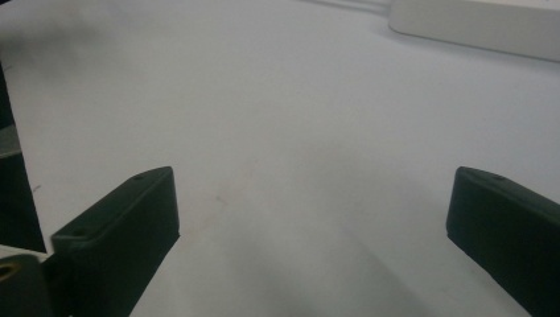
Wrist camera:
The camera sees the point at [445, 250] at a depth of 12.1 centimeters.
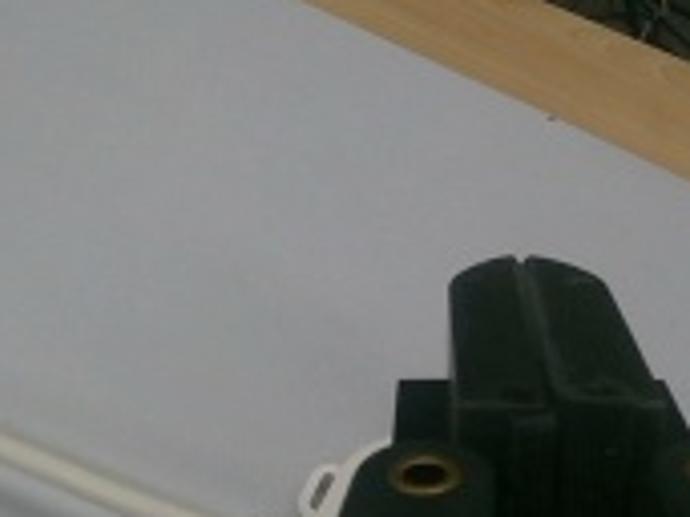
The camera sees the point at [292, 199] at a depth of 30.4 centimeters.
